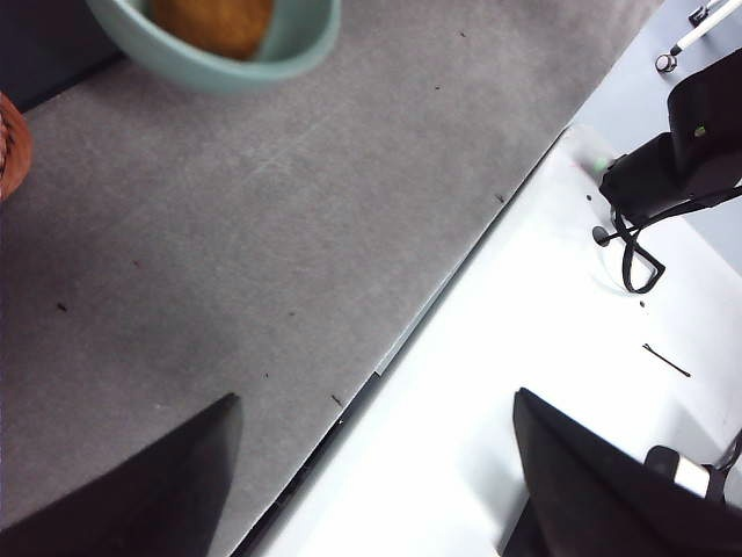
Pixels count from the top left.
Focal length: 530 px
If a hook dragged the small oval brownish-orange fruit at (227,28) horizontally until it lined up with the picture's centre, would it move right or left?
A. right B. left
A
If the image centre were the origin and the x-axis pointed right, would the mint-green bowl at (151,41)'s x value be negative or positive?
A. positive B. negative
B
Relative to the small oval brownish-orange fruit at (227,28), is a leftward gripper move in the camera view a move away from or toward it?
A. away from B. toward
B
